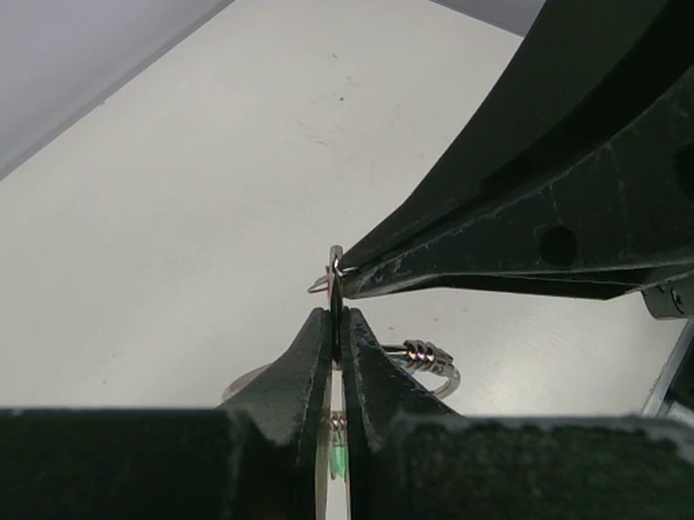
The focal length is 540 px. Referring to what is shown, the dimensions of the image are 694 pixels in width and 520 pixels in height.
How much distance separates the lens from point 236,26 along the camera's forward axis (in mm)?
742

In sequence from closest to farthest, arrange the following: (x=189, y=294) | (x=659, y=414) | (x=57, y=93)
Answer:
1. (x=659, y=414)
2. (x=189, y=294)
3. (x=57, y=93)

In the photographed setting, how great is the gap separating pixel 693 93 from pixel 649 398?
1.555 feet

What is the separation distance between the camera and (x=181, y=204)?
59.3cm

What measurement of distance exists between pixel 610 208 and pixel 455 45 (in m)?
0.68

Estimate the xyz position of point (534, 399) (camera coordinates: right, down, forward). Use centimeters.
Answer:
(16.2, 12.1, 46.4)

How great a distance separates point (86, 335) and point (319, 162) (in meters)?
0.30

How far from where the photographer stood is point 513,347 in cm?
48.8

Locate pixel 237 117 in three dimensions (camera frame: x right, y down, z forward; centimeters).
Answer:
(-13.5, -17.6, 65.4)

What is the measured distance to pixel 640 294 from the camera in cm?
50.6

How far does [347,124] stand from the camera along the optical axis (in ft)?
2.09

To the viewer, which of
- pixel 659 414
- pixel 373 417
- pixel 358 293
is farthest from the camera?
pixel 659 414

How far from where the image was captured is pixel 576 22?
81mm

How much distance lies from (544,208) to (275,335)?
1.417 ft

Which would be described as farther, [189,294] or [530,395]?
[189,294]

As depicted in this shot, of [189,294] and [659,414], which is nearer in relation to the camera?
[659,414]

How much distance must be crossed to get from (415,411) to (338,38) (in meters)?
0.71

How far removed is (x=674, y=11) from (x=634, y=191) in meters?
0.02

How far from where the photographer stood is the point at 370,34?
71.5 cm

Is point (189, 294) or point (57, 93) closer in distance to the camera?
point (189, 294)

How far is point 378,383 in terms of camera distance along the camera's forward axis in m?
0.09

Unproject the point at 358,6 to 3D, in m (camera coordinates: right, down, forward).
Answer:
(0.016, -0.359, 0.747)

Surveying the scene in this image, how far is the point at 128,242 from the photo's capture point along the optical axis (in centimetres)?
57.2
